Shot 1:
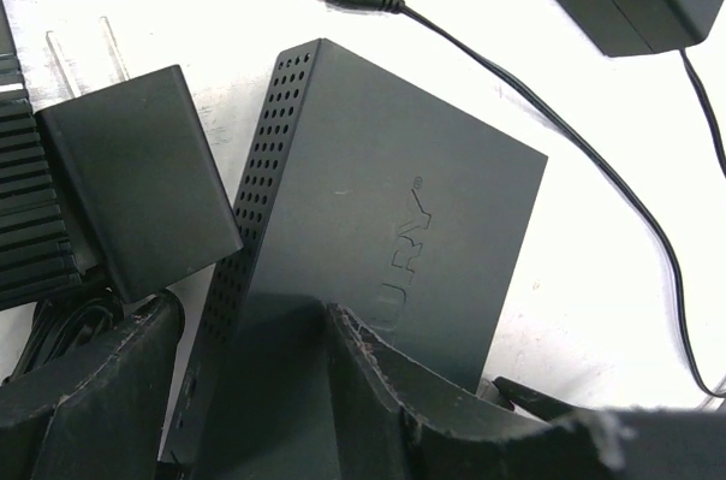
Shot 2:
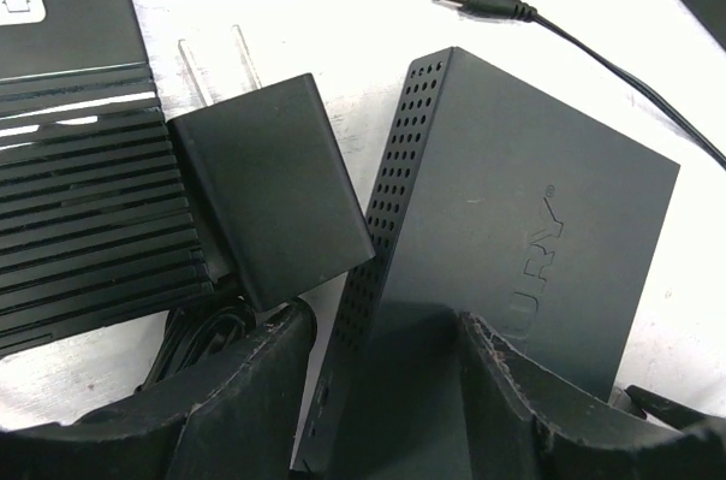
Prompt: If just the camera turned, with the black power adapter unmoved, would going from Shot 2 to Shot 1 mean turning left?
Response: no

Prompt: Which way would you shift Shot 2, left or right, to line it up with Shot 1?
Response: left

